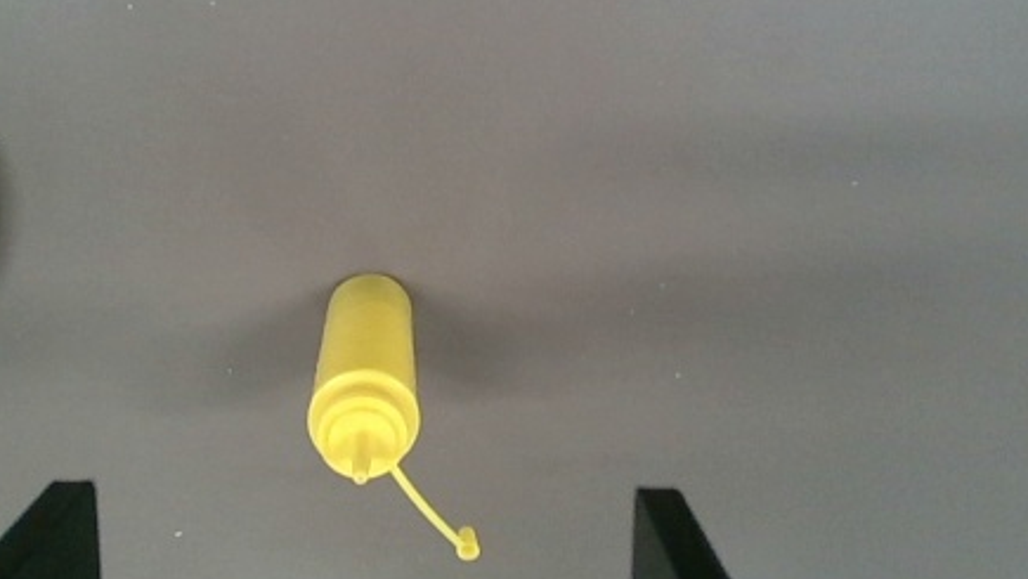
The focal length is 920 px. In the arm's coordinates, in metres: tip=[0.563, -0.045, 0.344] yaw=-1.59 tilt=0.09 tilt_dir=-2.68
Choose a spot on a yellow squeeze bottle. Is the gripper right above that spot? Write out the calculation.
Yellow squeeze bottle: pixel (362, 417)
Where the gripper would land: (379, 158)
Gap right in the image ≈ -0.008 m
Gap up in the image ≈ -0.081 m
Image right, in the arm's axes = (cos(yaw), sin(yaw)) = (cos(-1.59), sin(-1.59)) = (-0.019, -1.000)
Image up, in the arm's axes = (-sin(yaw), cos(yaw)) = (1.000, -0.019)
Move = gap right × image right + gap up × image up = -0.008 × (-0.019, -1.000) + (-0.081) × (1.000, -0.019) = (-0.081, 0.010) m
New position = tip + move = (0.563, -0.045) + (-0.081, 0.010) = (0.482, -0.035) m
Distance to move = √((-0.081)² + 0.010²) = 0.082 m
Lined up (within 0.02 m)? 0.082 ≥ 0.02, so no
